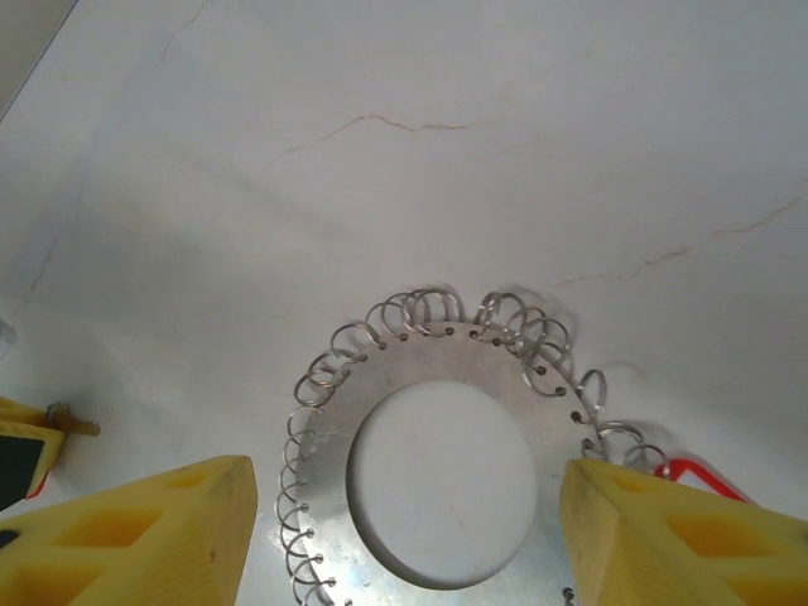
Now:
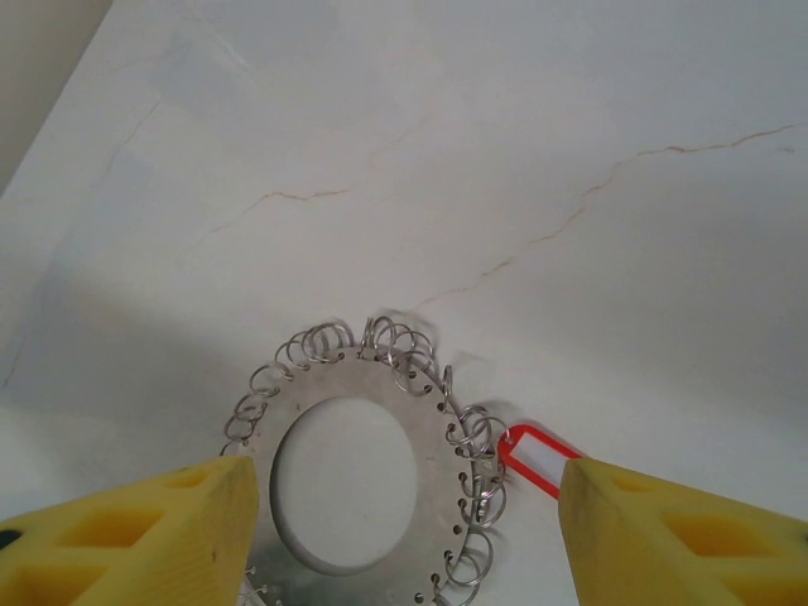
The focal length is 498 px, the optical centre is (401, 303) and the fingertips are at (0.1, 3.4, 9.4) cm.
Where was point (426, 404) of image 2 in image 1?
[556, 409]
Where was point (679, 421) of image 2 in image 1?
out of view
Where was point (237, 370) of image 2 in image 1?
[317, 322]
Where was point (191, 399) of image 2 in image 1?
[255, 346]
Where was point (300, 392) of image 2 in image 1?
[393, 365]
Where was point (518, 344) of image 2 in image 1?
[685, 358]
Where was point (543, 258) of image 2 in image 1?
[730, 256]
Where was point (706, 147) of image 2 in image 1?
out of view
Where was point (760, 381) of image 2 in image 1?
out of view
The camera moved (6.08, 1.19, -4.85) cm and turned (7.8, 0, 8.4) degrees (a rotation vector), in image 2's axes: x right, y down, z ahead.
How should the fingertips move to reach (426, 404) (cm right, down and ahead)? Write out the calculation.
Match in image 1: (556, 409)
Lens distortion: small
Corrected for the turn = (556, 409) rotated by (-7.8, 0, -8.4) degrees = (581, 457)
Disparity in x = 581 − 426 = 155 px
Pixels from centre = 581 − 401 = 180 px
Depth = (focal length × move right − pixels from centre × move ahead) / disparity = (498 × 6.08 − 180 × (-4.85)) / 155 = (3027.84 − (-873)) / 155 = 3900.84 / 155 = 25.2 cm
Right of the camera = (x − centre x) × depth / focal length = (426 − 401) × 25.2 / 498 = 1.3 cm
Down from the camera = (y − centre y) × depth / focal length = (404 − 303) × 25.2 / 498 = 5.1 cm
Offset = (right, down, depth) − fingertips = (1.3, 5.1, 25.2) − (0.1, 3.4, 9.4) = (1.2, 1.7, 15.8) cm
Between the fingers? no
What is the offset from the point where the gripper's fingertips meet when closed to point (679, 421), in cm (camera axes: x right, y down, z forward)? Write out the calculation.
Match in image 1: out of view, so can't triangulate
Estimated depth ≈ 20.1 cm
Right of the camera ≈ 11.4 cm
Down from the camera ≈ 4.8 cm
Offset = (right, down, depth) − fingertips = (11.4, 4.8, 20.1) − (0.1, 3.4, 9.4) = (11.3, 1.4, 10.7) cm
Between the fingers? no
